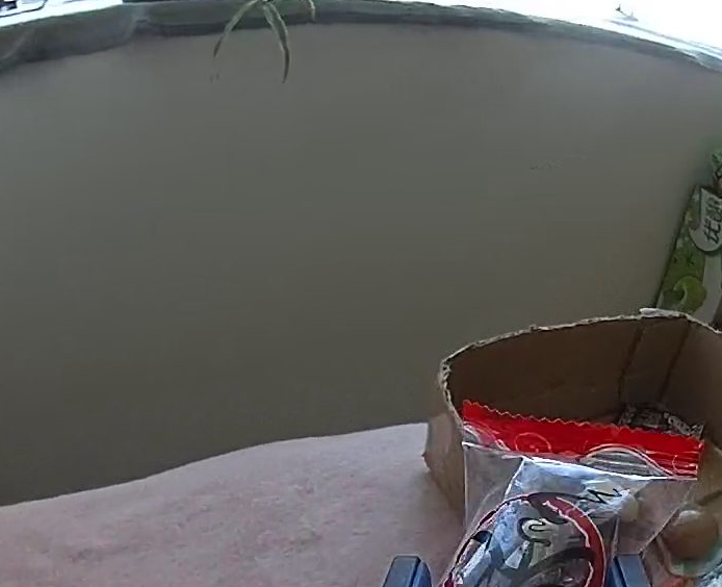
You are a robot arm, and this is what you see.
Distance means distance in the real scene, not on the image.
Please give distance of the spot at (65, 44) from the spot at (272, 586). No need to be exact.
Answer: About 51 centimeters.
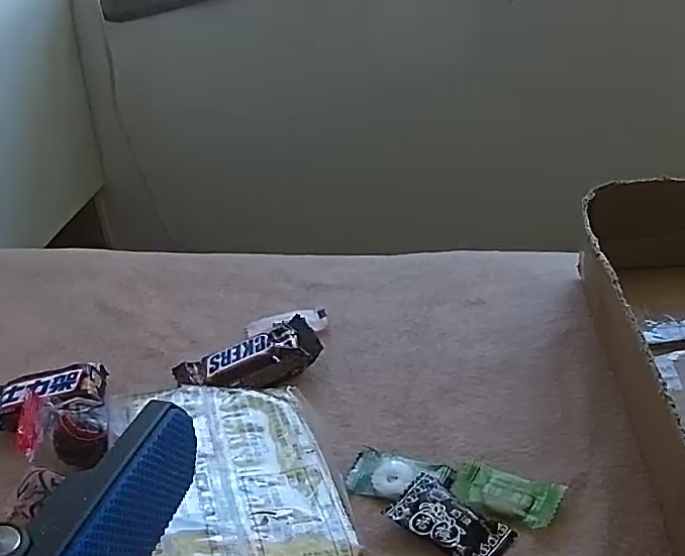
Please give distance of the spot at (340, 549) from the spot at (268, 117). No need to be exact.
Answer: About 67 centimeters.
